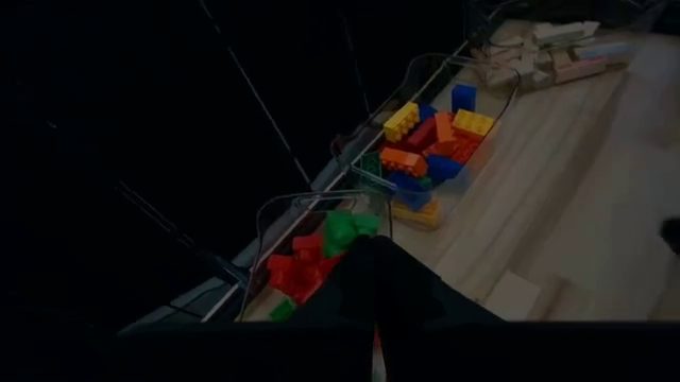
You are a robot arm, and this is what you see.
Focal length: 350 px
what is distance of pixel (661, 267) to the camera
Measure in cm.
The camera is 38.0 centimeters from pixel (661, 267).
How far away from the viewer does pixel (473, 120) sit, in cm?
Looks like 52.0 centimeters.
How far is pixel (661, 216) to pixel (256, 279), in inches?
~20.4 inches
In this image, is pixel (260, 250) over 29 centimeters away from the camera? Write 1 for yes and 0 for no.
1
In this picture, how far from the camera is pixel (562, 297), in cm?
About 38.7 centimeters.
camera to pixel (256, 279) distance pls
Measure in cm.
Maybe 47.9 centimeters.
